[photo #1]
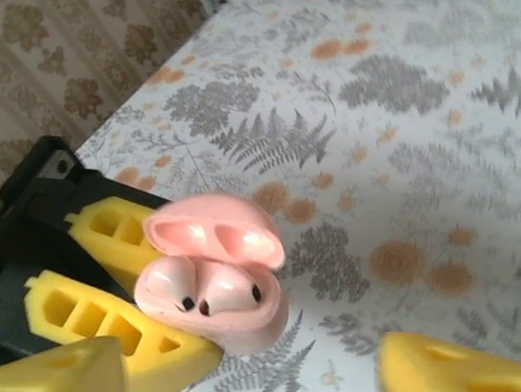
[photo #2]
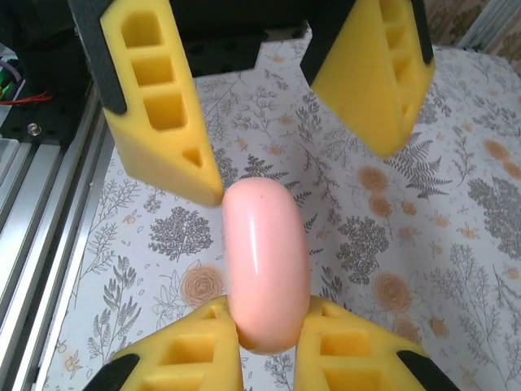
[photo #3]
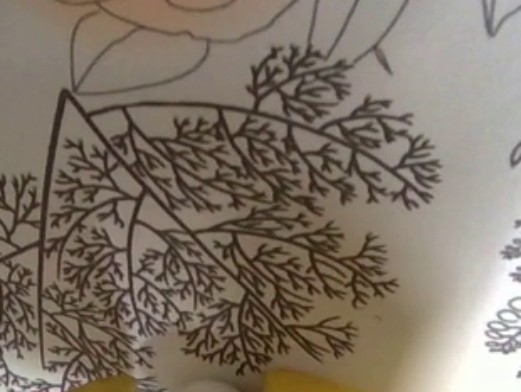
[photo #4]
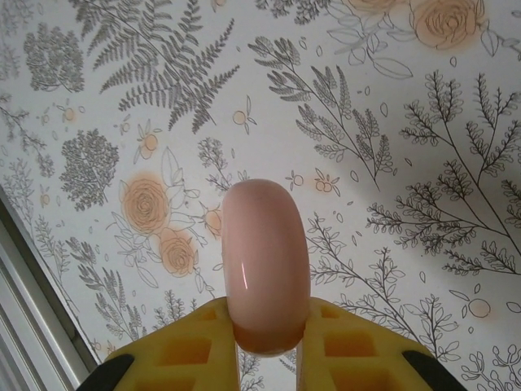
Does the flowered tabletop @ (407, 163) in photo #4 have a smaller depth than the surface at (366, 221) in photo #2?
yep
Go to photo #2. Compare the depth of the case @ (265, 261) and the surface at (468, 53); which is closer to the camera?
case @ (265, 261)
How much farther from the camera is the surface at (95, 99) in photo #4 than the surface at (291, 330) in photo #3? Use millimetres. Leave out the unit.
145
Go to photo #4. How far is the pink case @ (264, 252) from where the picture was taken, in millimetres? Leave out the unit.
72
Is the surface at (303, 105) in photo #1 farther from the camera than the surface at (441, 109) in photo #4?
yep
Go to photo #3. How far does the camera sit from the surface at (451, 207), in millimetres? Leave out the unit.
71
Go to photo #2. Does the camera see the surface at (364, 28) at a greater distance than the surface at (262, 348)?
yep
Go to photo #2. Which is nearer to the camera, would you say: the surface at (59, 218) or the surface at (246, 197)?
surface at (246, 197)
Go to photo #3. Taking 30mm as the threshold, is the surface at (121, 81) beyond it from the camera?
yep
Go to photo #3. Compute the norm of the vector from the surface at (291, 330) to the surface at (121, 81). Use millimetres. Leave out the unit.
39
